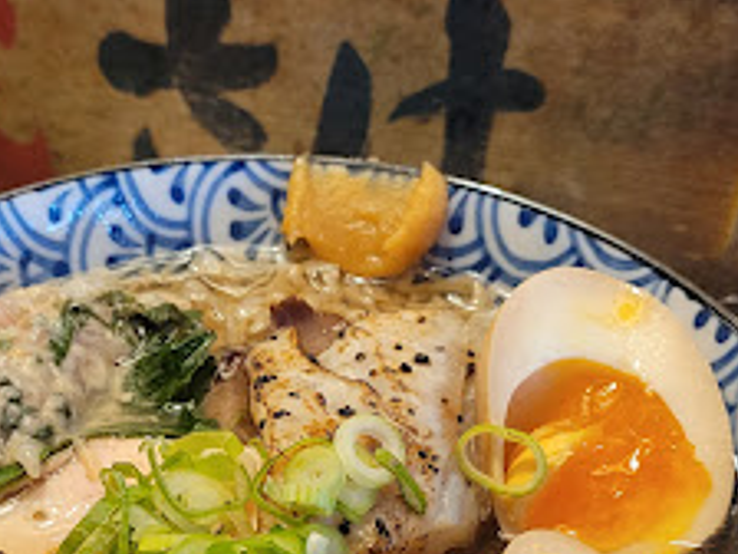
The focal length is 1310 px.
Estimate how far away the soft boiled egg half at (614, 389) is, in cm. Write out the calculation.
Endpoints: (602, 273), (602, 550)
Real size ≈ 5.1 cm
Apparent size = 550 - 273 = 277 px
Distance from the camera = focal length · real size / apparent size = 1310 · 5.1 / 277 = 24.1 cm
